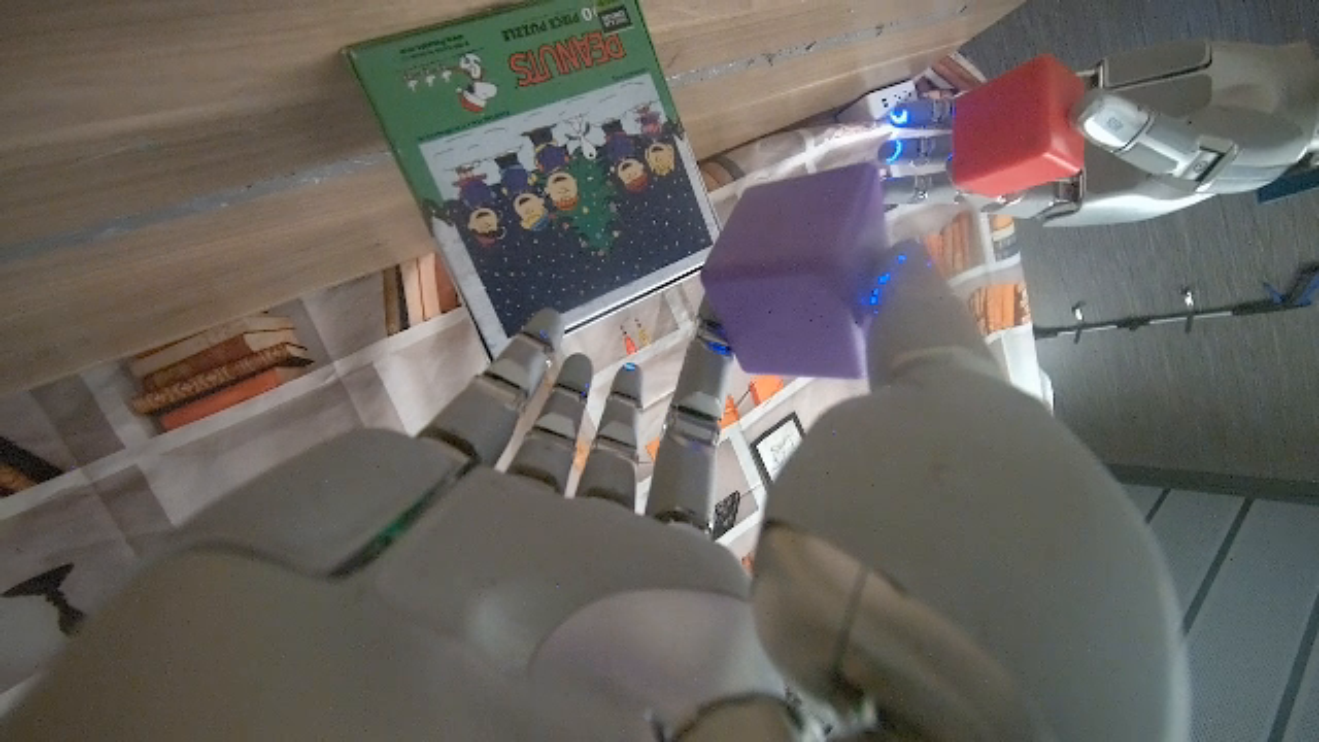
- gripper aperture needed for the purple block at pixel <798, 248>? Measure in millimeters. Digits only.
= 43
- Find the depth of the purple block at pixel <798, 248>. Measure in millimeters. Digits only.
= 115
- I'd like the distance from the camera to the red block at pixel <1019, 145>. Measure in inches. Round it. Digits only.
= 8
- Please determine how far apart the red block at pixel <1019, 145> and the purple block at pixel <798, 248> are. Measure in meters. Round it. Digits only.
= 0.17
